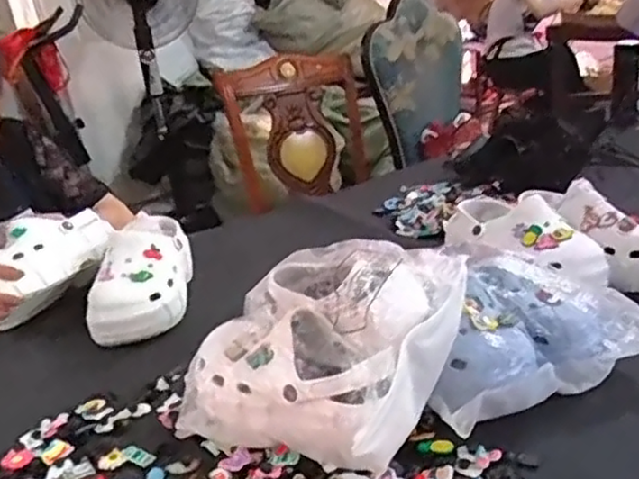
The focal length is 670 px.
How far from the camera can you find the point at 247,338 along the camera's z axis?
0.668 m

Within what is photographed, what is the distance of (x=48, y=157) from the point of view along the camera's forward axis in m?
1.239

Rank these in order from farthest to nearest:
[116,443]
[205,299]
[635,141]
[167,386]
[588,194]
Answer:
[635,141] → [205,299] → [588,194] → [167,386] → [116,443]

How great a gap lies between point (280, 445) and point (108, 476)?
16.6 cm

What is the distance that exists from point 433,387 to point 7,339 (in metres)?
0.618

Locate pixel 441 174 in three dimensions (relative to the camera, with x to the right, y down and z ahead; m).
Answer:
(0.255, -0.137, 1.389)

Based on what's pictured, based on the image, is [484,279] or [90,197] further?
[90,197]

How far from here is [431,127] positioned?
199.0 cm

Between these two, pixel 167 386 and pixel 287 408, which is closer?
pixel 287 408

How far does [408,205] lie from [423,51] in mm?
1069

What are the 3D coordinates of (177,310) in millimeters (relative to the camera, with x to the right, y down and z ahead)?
(-185, 94, 904)

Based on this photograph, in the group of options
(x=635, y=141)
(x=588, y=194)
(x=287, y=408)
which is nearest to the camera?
(x=287, y=408)

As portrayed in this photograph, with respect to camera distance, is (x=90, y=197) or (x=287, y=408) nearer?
(x=287, y=408)

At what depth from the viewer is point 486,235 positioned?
89.8cm

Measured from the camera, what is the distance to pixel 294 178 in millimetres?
1991

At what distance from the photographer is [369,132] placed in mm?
2788

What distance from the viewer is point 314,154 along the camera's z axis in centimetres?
200.9

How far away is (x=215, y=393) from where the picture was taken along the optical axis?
2.173 ft

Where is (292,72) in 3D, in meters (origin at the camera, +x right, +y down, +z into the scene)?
(-0.073, -0.478, 1.957)

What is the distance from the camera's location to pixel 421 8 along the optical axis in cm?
199.3

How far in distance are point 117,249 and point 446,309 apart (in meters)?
0.485

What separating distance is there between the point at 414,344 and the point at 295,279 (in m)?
0.151

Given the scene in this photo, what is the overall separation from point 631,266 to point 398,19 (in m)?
1.347
